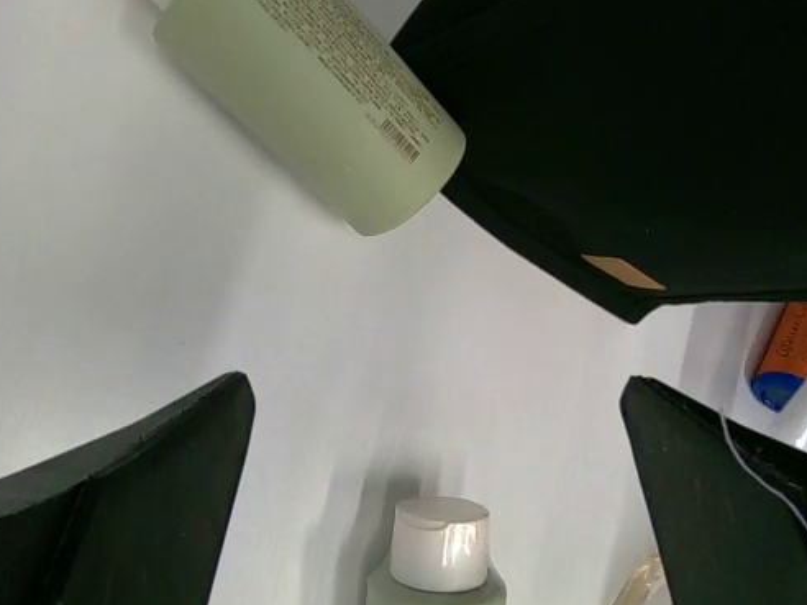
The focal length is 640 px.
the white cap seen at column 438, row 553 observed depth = 11.7 inches
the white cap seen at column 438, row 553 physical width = 1.8 inches
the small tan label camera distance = 14.9 inches
